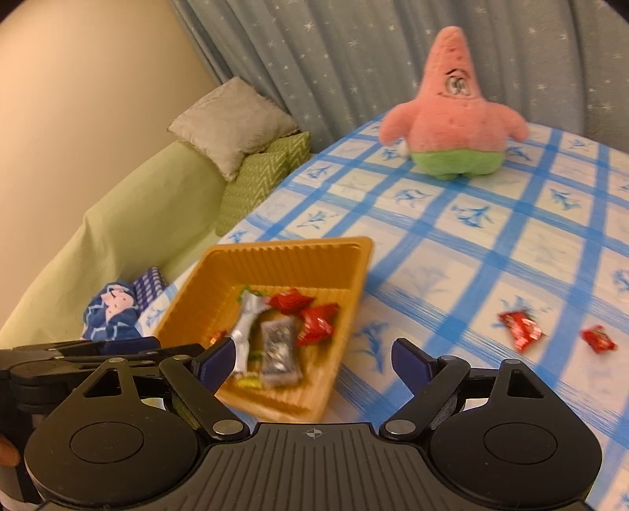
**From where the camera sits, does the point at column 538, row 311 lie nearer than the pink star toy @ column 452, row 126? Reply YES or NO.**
YES

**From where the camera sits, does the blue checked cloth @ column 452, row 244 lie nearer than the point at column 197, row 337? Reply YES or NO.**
YES

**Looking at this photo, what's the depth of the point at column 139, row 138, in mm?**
1200 millimetres

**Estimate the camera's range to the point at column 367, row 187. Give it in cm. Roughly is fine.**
51 centimetres

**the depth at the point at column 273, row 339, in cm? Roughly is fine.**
34 centimetres

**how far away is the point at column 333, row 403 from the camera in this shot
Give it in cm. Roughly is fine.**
28 centimetres

